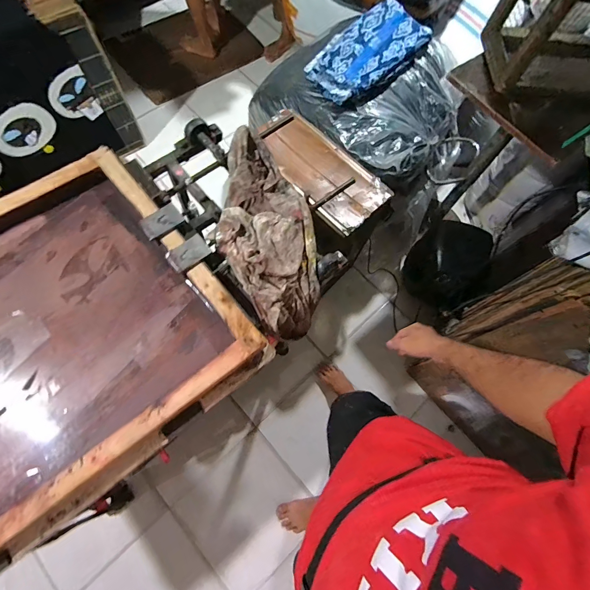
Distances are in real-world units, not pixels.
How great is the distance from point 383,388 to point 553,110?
1098 millimetres

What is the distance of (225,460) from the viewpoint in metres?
1.29

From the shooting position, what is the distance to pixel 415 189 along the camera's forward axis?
135.6cm

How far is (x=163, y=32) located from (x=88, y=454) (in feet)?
7.72

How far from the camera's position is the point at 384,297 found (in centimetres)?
152.0

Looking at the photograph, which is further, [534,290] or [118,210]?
[534,290]

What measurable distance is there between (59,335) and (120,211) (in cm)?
29.2

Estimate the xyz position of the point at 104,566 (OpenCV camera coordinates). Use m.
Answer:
(-0.650, 0.926, 1.139)

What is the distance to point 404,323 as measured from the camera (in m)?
1.47

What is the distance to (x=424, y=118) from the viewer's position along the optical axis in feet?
3.83

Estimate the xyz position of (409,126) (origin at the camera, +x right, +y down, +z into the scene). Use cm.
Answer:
(39.6, -58.0, 115.1)

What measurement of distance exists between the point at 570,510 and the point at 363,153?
1.05 m

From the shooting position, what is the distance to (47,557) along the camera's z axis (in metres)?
1.13

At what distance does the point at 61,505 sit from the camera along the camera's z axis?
552 mm

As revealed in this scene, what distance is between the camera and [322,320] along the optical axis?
1.46m

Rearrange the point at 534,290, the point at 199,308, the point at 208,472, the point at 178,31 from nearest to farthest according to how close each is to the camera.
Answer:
the point at 199,308, the point at 534,290, the point at 208,472, the point at 178,31

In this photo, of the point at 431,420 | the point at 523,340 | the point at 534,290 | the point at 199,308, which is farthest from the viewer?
the point at 431,420

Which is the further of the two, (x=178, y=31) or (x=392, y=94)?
(x=178, y=31)

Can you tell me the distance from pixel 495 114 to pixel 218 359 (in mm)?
968

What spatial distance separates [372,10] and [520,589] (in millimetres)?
1492

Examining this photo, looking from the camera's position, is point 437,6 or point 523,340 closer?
point 523,340

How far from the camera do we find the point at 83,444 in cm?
59.4

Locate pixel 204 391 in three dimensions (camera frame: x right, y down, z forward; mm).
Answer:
(-166, 177, 613)
